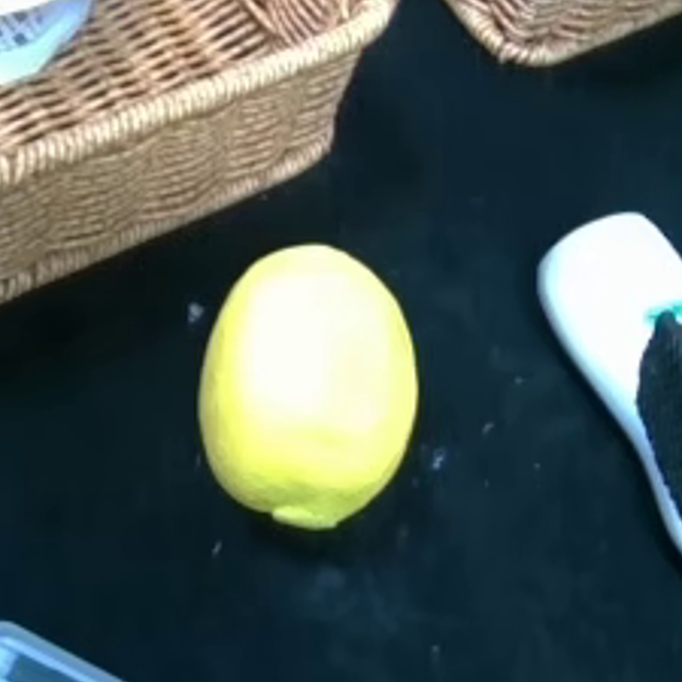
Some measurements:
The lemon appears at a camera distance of 25.4 cm.
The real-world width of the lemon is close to 5.7 cm.
